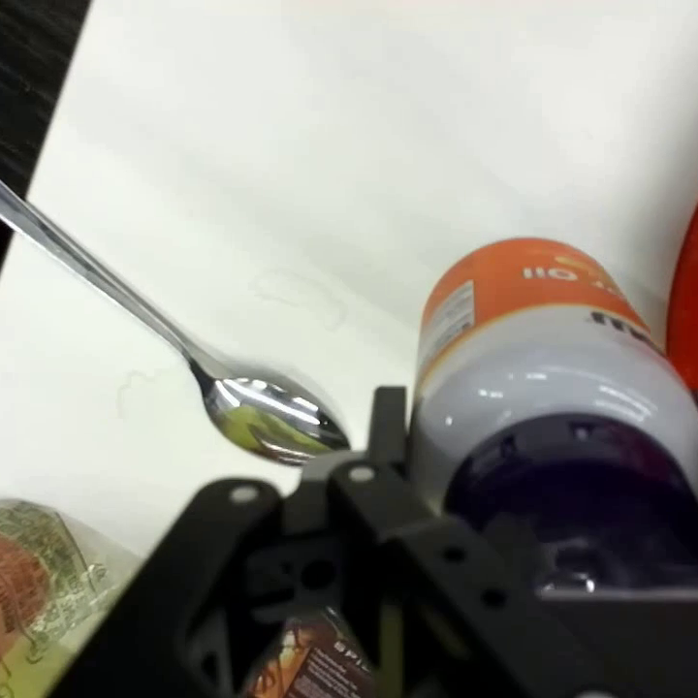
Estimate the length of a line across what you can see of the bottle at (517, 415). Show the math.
Physical size ≈ 5.7 cm
Edge pixels: (411, 420), (697, 409)
Size in the image = √((697 - 411)² + (420 - 409)²) = 286 px
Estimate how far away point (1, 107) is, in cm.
132.6
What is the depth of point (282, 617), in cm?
11.5
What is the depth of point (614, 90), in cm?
21.3
